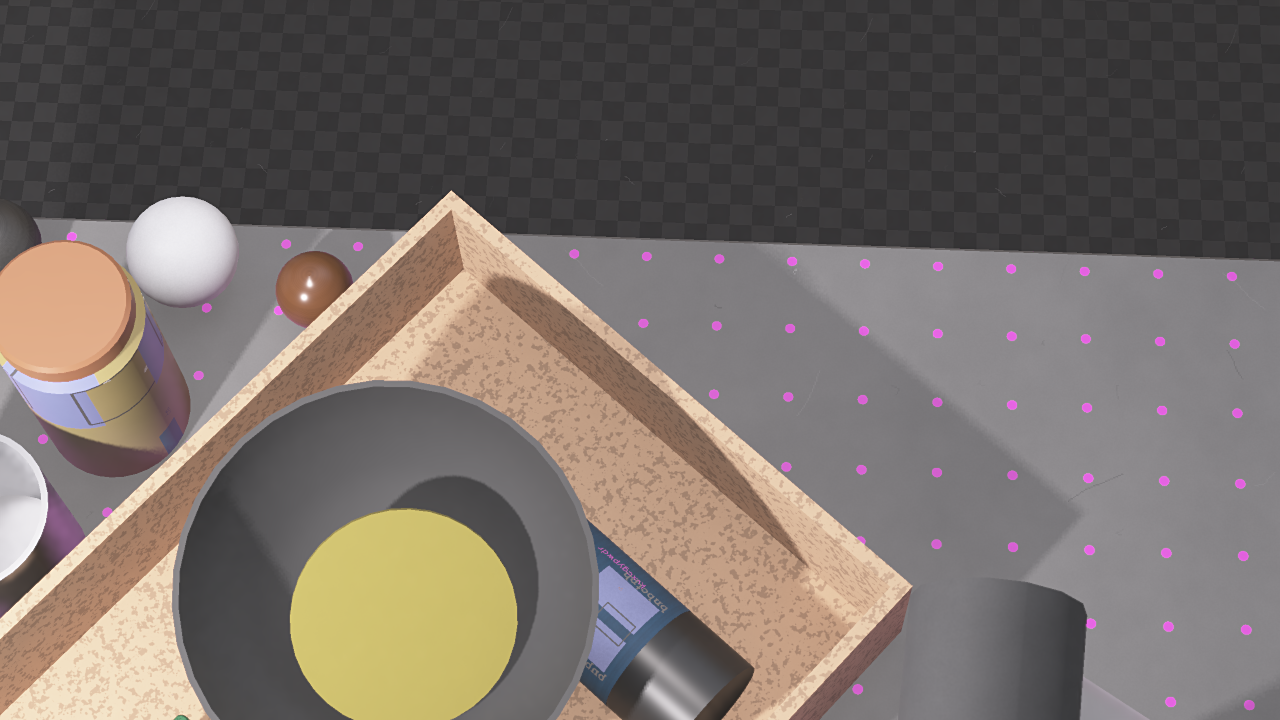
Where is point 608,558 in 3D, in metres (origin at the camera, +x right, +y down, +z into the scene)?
(-0.015, 0.094, 1.232)

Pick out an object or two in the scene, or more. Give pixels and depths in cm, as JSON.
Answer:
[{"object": "coaster", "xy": [403, 617], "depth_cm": 119.8}, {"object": "jar", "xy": [90, 359], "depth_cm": 118.6}]

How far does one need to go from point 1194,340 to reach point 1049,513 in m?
0.12

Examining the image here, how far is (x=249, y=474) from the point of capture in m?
1.20

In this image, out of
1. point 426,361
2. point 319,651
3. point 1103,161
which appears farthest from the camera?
point 1103,161

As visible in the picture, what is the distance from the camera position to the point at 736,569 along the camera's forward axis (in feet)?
4.22

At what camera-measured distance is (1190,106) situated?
228.4 centimetres

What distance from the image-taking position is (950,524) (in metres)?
1.29

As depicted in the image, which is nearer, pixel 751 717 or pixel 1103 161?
pixel 751 717

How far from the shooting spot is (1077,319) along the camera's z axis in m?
1.33

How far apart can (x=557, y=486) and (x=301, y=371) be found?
16.3 centimetres

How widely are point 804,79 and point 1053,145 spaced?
0.740 feet

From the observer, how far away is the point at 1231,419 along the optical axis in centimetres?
131.2

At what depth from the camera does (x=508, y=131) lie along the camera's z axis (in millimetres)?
2290

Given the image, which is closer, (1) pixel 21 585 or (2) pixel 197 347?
(1) pixel 21 585

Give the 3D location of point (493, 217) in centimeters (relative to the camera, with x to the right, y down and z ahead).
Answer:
(-12.7, -12.3, 225.9)

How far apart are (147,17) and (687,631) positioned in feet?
4.24

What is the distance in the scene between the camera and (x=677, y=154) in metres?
2.28
